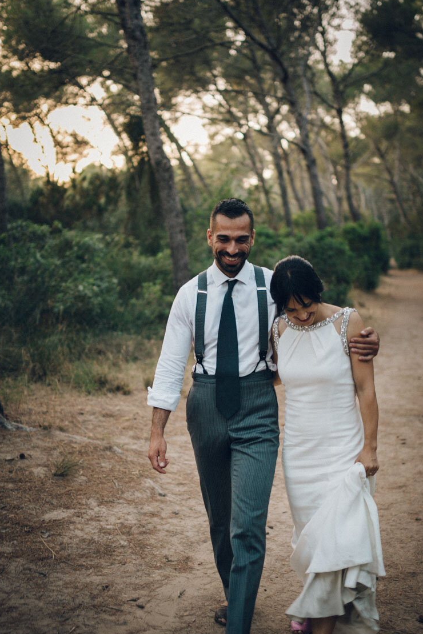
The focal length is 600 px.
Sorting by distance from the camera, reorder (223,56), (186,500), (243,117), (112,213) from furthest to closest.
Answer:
1. (243,117)
2. (223,56)
3. (112,213)
4. (186,500)

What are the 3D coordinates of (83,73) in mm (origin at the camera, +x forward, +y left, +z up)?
(11438, 2425, 4620)

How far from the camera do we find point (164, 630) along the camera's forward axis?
305 centimetres

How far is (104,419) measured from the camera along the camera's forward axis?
6509 mm

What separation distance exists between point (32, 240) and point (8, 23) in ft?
18.0

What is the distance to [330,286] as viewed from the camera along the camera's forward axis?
12.7 meters

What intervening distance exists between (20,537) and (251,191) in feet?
38.1

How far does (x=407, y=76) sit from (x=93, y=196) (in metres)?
15.8

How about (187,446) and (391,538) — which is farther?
(187,446)

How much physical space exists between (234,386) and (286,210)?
1637 cm

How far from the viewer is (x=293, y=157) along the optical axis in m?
31.3

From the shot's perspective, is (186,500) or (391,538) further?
(186,500)

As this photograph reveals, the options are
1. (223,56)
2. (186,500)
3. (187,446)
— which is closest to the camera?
(186,500)

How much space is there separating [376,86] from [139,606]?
27378 millimetres

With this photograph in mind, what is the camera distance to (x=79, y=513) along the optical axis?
4.22 metres

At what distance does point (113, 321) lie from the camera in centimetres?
984

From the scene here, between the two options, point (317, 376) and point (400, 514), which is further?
point (400, 514)

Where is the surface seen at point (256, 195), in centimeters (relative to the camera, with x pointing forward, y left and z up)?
(1823, -138, 369)

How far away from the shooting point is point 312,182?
16.0m

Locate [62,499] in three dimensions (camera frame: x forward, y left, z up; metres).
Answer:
(4.35, 1.08, -1.33)

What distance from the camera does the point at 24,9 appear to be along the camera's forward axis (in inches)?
504

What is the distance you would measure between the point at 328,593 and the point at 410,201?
43602 millimetres

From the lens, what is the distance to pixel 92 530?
4052mm
